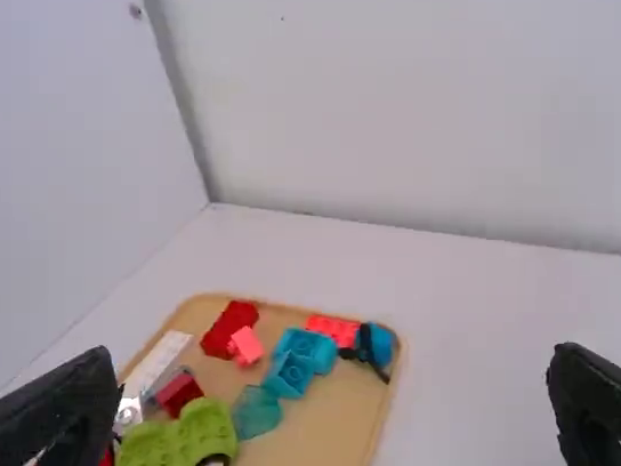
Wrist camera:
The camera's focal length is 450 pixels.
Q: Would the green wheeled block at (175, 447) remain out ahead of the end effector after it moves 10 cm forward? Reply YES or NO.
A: YES
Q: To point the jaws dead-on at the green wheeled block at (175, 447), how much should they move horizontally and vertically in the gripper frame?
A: 12.8 cm left; 26.1 cm down
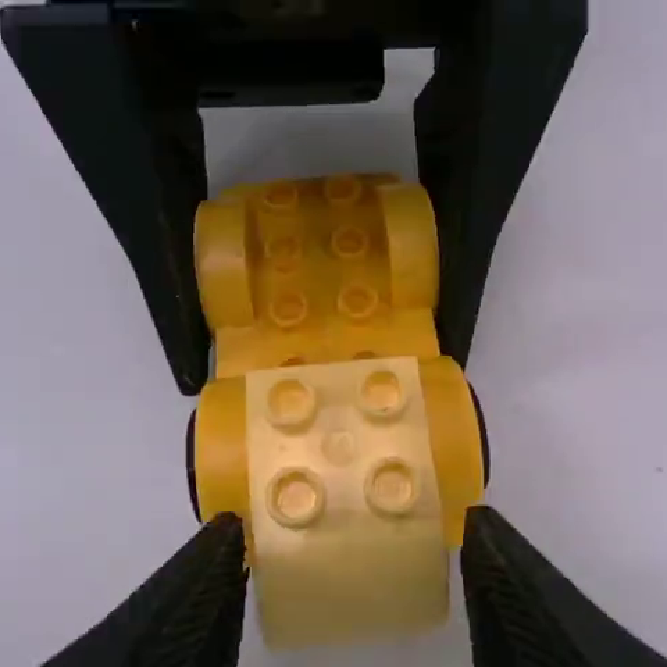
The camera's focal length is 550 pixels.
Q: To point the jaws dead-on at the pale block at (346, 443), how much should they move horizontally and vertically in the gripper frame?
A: 0.2 cm left; 1.3 cm up
